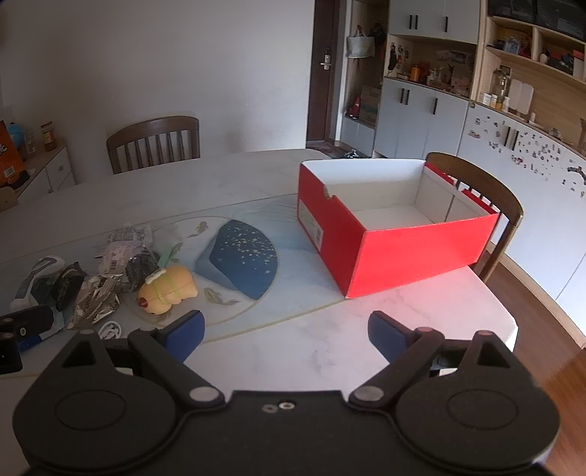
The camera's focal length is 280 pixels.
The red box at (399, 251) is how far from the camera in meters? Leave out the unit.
0.32
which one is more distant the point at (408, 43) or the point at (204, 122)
point at (408, 43)
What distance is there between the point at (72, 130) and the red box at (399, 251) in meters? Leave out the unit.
1.42
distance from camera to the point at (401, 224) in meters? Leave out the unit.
0.50
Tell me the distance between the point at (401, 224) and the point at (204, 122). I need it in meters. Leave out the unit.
1.12
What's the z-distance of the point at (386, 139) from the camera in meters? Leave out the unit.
2.49
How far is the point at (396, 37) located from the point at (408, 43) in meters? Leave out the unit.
0.16
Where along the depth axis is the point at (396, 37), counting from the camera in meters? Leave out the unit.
2.02
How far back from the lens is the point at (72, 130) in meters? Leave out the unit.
0.94
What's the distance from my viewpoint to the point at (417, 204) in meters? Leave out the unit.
0.56
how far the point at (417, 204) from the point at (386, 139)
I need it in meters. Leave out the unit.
2.23
